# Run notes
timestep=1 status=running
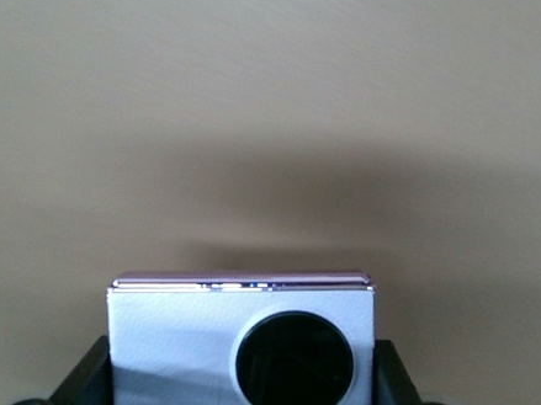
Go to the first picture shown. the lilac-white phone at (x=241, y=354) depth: 5.2 inches
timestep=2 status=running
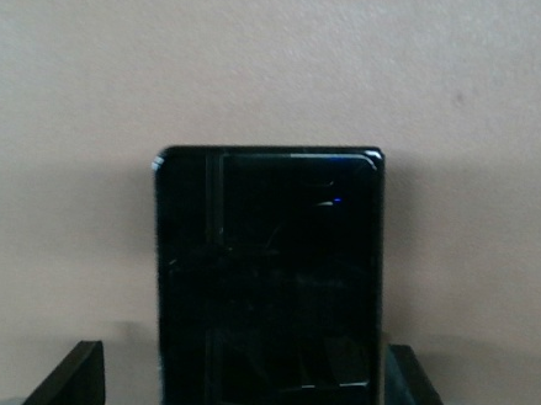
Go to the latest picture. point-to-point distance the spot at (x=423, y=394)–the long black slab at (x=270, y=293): 2.0 inches
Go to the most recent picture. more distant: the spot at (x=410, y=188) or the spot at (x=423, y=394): The spot at (x=410, y=188)
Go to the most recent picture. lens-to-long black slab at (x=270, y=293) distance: 5.8 inches
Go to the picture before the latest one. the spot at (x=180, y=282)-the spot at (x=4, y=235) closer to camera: The spot at (x=180, y=282)
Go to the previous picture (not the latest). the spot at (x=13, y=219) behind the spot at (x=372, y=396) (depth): 3.1 inches
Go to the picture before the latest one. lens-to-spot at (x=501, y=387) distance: 8.6 inches
